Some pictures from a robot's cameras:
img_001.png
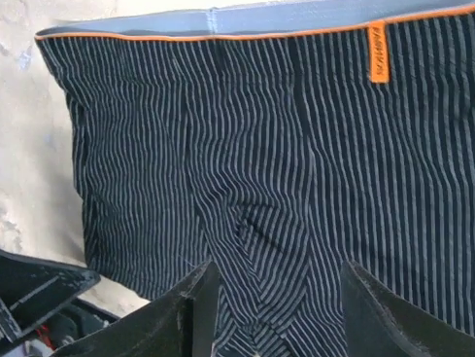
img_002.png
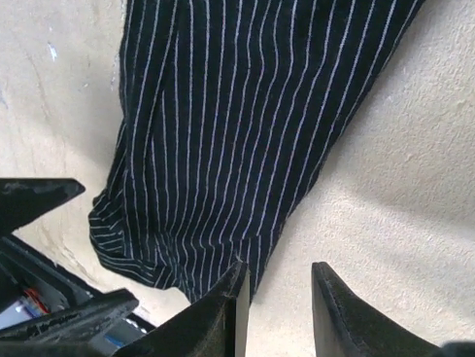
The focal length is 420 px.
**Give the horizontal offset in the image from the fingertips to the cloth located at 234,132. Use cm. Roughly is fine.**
Left by 2cm.

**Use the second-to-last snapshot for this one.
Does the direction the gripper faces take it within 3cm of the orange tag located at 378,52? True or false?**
False.

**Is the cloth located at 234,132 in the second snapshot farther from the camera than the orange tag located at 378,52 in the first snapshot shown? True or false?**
False.

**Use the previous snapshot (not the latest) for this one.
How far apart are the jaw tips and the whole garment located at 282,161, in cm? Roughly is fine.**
13cm.

